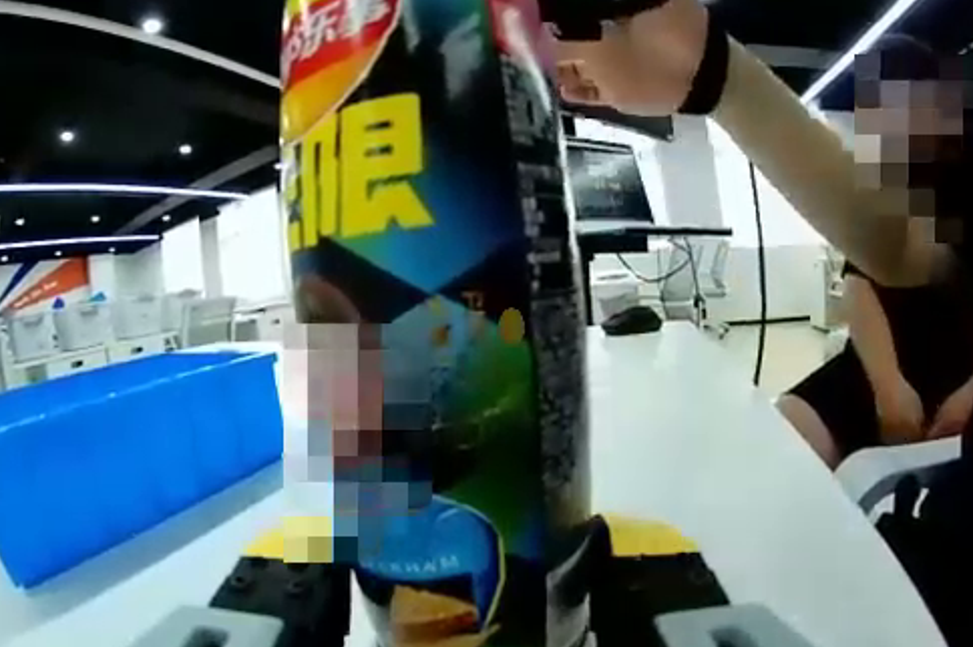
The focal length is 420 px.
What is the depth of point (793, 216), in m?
3.35
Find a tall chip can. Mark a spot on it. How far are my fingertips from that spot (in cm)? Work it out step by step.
Where the fingertips would meet: at (463, 483), depth ≈ 12.4 cm
Tall chip can: at (437, 276), depth ≈ 6.3 cm
Forward = object depth - fingertip depth = 6.3 - 12.4 = -6.1 cm
Right of the fingertips ≈ -0.3 cm
Down from the fingertips ≈ -5.7 cm
Distance = √(forward² + right² + down²) = √((-6.1)² + (-0.3)² + (-5.7)²) = 8.4 cm
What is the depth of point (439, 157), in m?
0.06
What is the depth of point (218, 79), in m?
2.74
